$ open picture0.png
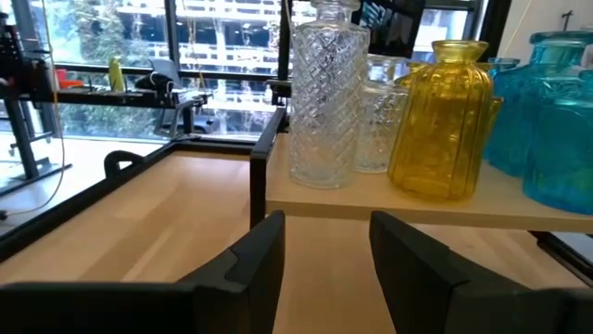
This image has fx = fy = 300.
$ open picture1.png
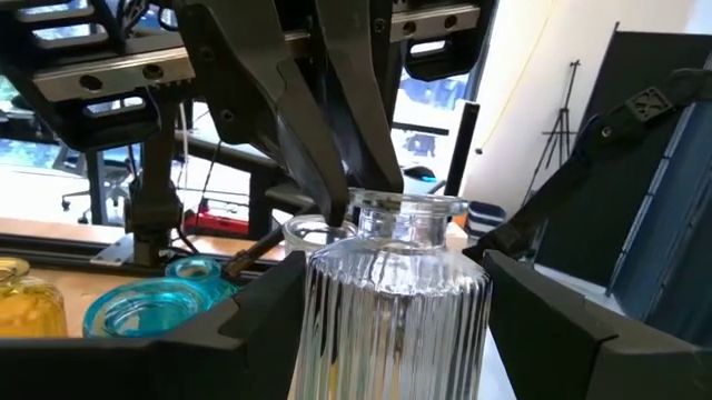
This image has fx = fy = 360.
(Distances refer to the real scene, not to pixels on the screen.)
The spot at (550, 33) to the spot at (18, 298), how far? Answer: Around 313.1 cm
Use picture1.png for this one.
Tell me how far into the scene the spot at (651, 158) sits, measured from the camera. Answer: Around 232.3 cm
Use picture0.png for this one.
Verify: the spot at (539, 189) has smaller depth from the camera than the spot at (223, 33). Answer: Yep
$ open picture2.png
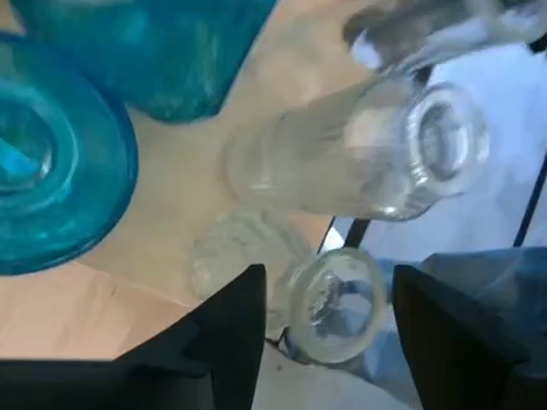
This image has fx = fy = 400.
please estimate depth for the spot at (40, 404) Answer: Around 3.7 cm
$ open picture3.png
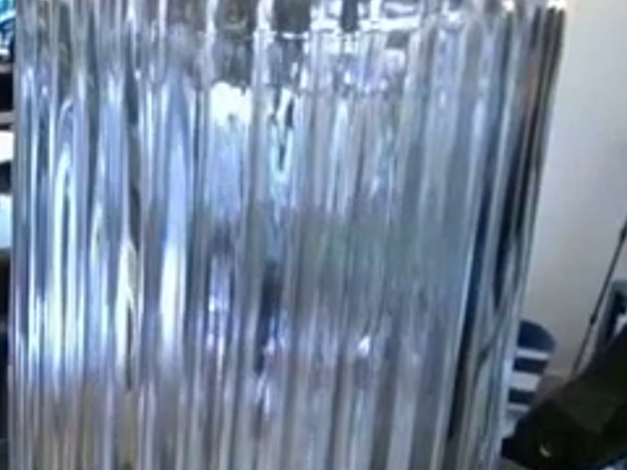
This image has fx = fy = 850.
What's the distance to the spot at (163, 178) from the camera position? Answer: Around 7.0 cm
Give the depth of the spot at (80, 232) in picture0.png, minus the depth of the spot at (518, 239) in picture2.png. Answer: -154.8 cm
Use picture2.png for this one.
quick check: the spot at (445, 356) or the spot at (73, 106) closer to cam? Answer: The spot at (445, 356)
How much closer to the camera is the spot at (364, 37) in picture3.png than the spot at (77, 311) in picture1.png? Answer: 44.0 cm
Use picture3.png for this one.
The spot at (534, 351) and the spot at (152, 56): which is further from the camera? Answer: The spot at (534, 351)
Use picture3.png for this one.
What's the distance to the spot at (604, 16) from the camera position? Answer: Around 293.3 cm
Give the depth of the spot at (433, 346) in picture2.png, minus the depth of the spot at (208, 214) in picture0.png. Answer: -39.4 cm
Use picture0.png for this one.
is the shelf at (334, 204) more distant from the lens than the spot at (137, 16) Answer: Nope
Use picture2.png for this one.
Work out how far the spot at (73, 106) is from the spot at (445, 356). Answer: Around 11.0 cm
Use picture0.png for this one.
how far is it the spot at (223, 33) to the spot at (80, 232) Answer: Around 288.0 cm
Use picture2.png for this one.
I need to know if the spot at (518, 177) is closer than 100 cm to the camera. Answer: Nope
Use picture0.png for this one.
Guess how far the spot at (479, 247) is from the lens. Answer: Around 43.7 cm
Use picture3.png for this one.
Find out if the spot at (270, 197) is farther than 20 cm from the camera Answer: Nope
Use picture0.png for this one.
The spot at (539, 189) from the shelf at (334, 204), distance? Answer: Around 17.1 cm
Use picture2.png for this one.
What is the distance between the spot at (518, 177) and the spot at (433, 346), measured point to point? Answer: Around 219.4 cm
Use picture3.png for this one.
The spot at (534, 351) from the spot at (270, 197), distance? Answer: Around 294.9 cm
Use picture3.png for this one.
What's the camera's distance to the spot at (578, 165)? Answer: Around 301.3 cm
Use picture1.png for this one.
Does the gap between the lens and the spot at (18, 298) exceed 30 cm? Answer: Nope
